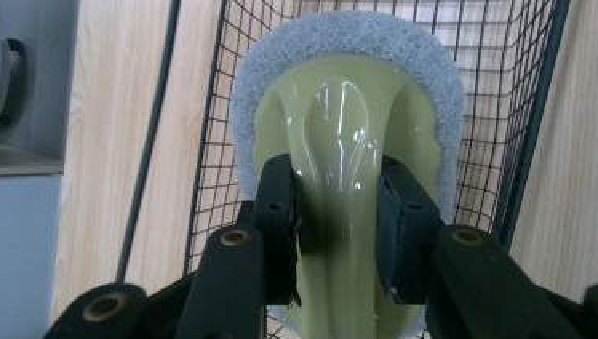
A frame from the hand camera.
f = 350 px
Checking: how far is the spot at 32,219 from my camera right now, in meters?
1.181 meters.
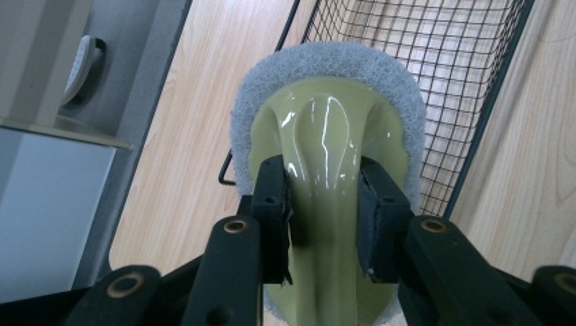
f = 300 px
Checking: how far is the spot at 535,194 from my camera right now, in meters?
0.223 meters.
